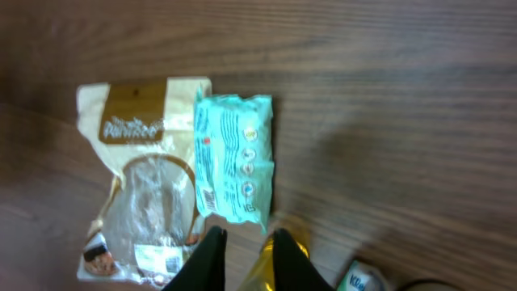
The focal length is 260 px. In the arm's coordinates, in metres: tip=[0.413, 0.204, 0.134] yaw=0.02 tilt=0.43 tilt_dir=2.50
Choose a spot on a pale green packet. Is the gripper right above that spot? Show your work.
Pale green packet: pixel (232, 118)
Where the gripper would land: (313, 160)
Gap right in the picture ≈ -0.059 m
Gap up in the picture ≈ 0.036 m
Picture right, in the arm's axes = (cos(yaw), sin(yaw)) = (cos(0.02), sin(0.02)) = (1.000, 0.020)
Picture up, in the arm's axes = (-sin(yaw), cos(yaw)) = (-0.020, 1.000)
Move = gap right × picture right + gap up × picture up = -0.059 × (1.000, 0.020) + 0.036 × (-0.020, 1.000) = (-0.060, 0.035) m
Target = tip + move = (0.413, 0.204) + (-0.060, 0.035) = (0.353, 0.239) m
Distance to move = √((-0.060)² + 0.035²) = 0.069 m
Lined up (within 0.02 m)? 0.069 ≥ 0.02, so no
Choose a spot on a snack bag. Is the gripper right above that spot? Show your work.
Snack bag: pixel (135, 122)
Where the gripper would land: (313, 160)
Gap right in the picture ≈ -0.164 m
Gap up in the picture ≈ 0.029 m
Picture right, in the arm's axes = (cos(yaw), sin(yaw)) = (cos(0.02), sin(0.02)) = (1.000, 0.020)
Picture up, in the arm's axes = (-sin(yaw), cos(yaw)) = (-0.020, 1.000)
Move = gap right × picture right + gap up × picture up = -0.164 × (1.000, 0.020) + 0.029 × (-0.020, 1.000) = (-0.165, 0.026) m
Target = tip + move = (0.413, 0.204) + (-0.165, 0.026) = (0.248, 0.230) m
Distance to move = √((-0.165)² + 0.026²) = 0.167 m
Lined up (within 0.02 m)? 0.167 ≥ 0.02, so no
